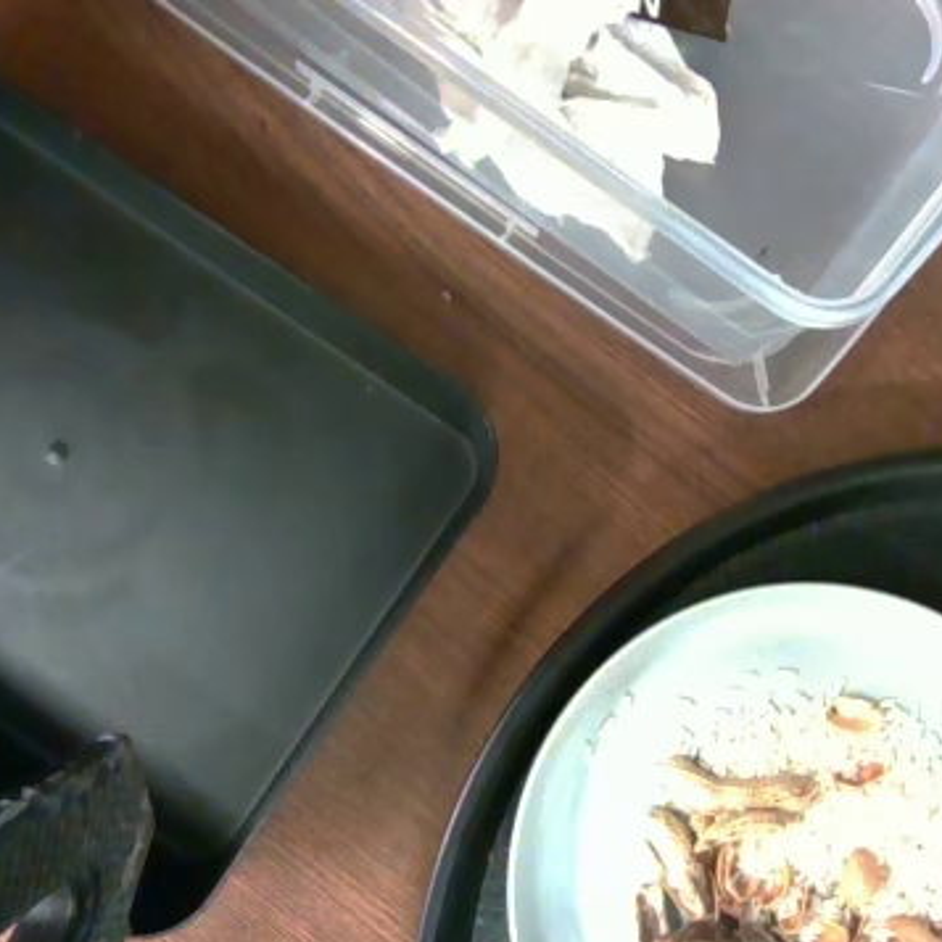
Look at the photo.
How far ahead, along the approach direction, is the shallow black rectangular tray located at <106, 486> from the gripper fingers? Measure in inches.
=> 7.5 in
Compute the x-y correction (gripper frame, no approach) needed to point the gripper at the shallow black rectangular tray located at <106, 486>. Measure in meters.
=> left by 0.159 m; down by 0.060 m
